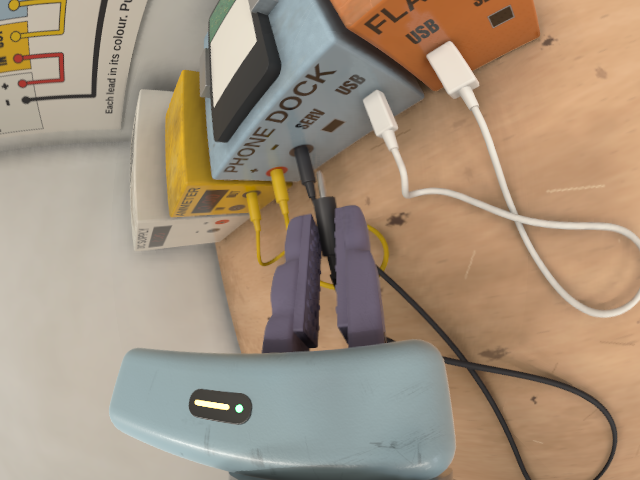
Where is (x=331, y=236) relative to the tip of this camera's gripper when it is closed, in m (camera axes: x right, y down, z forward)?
(-0.003, 0.007, -0.004)

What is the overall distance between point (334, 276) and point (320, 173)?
47 mm

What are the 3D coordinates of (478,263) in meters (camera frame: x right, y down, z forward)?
(0.091, 0.013, 0.133)

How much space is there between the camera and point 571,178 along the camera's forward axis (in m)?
0.088

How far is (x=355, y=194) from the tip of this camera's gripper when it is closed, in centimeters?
8.4

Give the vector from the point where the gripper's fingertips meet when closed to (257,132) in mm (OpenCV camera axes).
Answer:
(-44, -55, 25)

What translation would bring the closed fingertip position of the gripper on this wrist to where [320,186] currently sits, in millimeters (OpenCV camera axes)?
(-8, -16, 1)

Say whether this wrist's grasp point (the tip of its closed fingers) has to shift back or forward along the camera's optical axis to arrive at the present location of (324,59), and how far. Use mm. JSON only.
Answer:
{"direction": "back", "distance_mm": 21}

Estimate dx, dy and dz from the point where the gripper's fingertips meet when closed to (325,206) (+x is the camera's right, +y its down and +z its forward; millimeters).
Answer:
(-6, -6, -3)

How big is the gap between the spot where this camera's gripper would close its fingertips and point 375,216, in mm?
74

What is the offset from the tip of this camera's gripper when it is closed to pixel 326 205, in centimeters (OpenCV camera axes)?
(-0.5, -0.7, -0.3)

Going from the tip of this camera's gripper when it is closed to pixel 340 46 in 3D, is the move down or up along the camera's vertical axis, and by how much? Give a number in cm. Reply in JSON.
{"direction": "up", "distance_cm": 7.3}

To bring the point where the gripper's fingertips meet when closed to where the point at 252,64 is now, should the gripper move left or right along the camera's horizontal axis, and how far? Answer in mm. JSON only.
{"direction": "left", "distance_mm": 44}

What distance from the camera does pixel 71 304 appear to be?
0.834 ft

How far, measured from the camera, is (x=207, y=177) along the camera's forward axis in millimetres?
193

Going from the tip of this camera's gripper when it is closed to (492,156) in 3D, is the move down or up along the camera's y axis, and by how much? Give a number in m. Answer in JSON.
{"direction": "up", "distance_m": 0.029}

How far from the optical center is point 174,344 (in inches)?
13.58

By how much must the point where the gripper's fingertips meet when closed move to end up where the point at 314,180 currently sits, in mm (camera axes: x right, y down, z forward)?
(-12, -32, 57)
